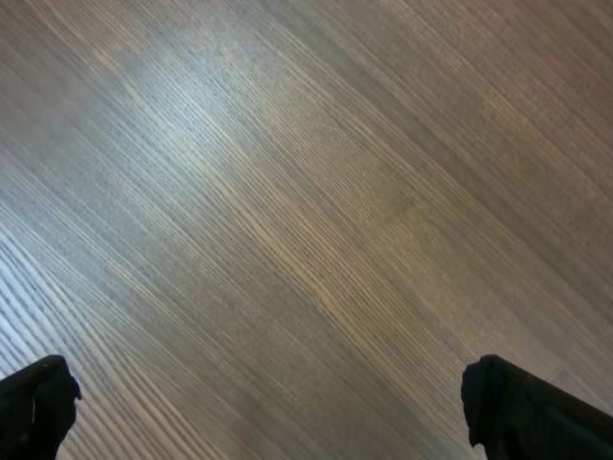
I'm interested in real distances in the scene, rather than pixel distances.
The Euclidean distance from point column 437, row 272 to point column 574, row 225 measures 4in.
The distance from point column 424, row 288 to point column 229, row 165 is 6in.
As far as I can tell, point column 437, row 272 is 12in from the camera.
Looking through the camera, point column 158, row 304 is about 11in away.
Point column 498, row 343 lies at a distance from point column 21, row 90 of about 15in.
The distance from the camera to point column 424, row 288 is 12in.
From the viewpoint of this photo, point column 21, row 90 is 11in away.
